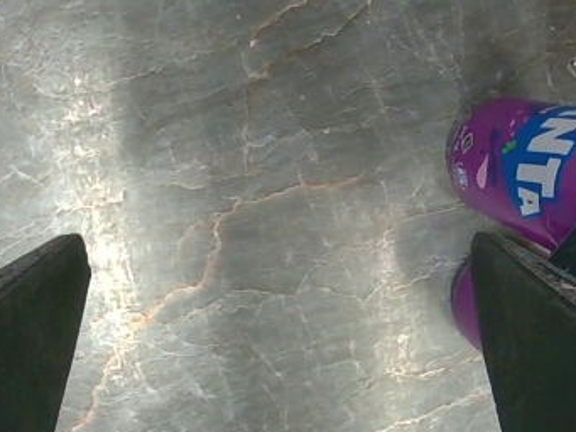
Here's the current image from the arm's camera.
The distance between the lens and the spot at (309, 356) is 36.9 centimeters.
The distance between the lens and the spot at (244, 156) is 33.6 centimeters.
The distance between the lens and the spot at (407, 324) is 37.4 centimeters.
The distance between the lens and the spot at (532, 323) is 11.2 centimeters.
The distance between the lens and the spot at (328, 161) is 34.4 centimeters.
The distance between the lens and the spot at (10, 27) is 30.2 centimeters.
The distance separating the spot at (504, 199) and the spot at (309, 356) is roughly 13.9 centimeters.
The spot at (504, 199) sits 29.9 centimeters from the camera.
